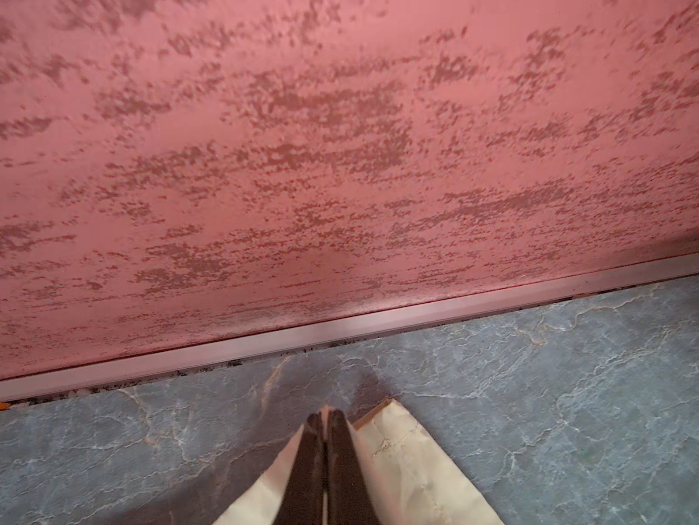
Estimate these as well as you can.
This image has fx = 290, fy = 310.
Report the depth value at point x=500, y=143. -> 17.1 cm
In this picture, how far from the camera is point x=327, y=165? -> 15.8 cm
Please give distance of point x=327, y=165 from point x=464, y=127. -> 7.3 cm
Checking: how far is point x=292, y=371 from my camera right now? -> 27.5 cm
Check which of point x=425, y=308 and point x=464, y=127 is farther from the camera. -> point x=425, y=308
